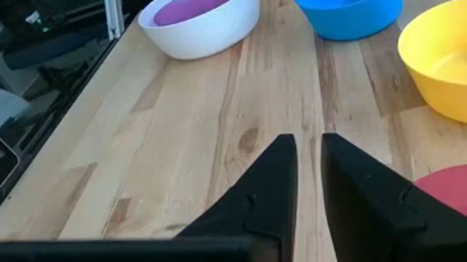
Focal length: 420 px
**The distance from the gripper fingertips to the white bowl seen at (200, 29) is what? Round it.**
0.39 m from the fingertips.

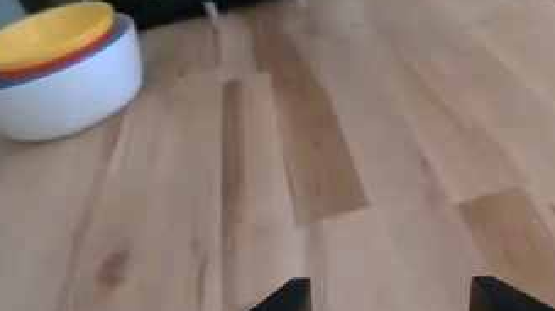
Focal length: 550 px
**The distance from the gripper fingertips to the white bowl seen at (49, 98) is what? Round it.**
0.43 m from the fingertips.

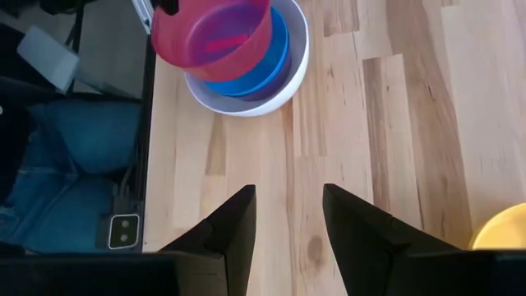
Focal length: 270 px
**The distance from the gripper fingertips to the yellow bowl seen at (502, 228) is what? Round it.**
0.25 m from the fingertips.

